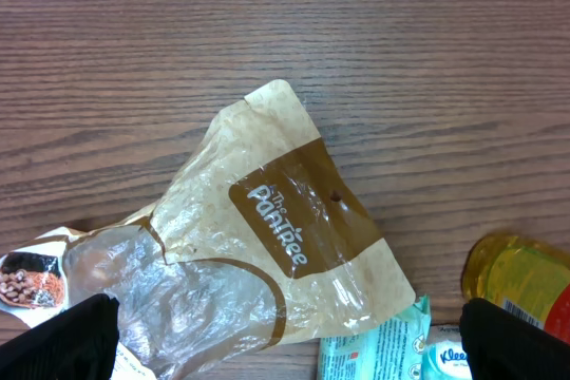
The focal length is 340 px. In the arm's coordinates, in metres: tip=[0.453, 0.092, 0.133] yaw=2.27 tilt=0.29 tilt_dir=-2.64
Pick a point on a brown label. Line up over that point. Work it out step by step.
Brown label: at (299, 207)
Spot straight below the gripper: (288, 225)
Offset right in the image: about 0.006 m
Offset up in the image: about 0.010 m
Image right, in the arm's axes = (cos(yaw), sin(yaw)) = (cos(2.27), sin(2.27)) = (-0.644, 0.765)
Image up, in the arm's axes = (-sin(yaw), cos(yaw)) = (-0.765, -0.644)
Move = offset right * image right + offset up * image up = 0.006 * (-0.644, 0.765) + 0.010 * (-0.765, -0.644) = (-0.012, -0.002) m
New position = tip + move = (0.453, 0.092) + (-0.012, -0.002) = (0.441, 0.090) m
Distance to move = sqrt((-0.012)^2 + (-0.002)^2) = 0.012 m
Lined up before moving (within 0.02 m)? 0.012 < 0.02, so yes
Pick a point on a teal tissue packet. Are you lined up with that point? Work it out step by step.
Teal tissue packet: at (375, 355)
Spot straight below the gripper: (288, 225)
Offset right in the image: about 0.056 m
Offset up in the image: about -0.089 m
Image right, in the arm's axes = (cos(yaw), sin(yaw)) = (cos(2.27), sin(2.27)) = (-0.644, 0.765)
Image up, in the arm's axes = (-sin(yaw), cos(yaw)) = (-0.765, -0.644)
Move = offset right * image right + offset up * image up = 0.056 * (-0.644, 0.765) + (-0.089) * (-0.765, -0.644) = (0.032, 0.100) m
New position = tip + move = (0.453, 0.092) + (0.032, 0.100) = (0.485, 0.192) m
Distance to move = sqrt(0.032^2 + 0.100^2) = 0.105 m
Lined up (within 0.02 m)? 0.105 >= 0.02, so no
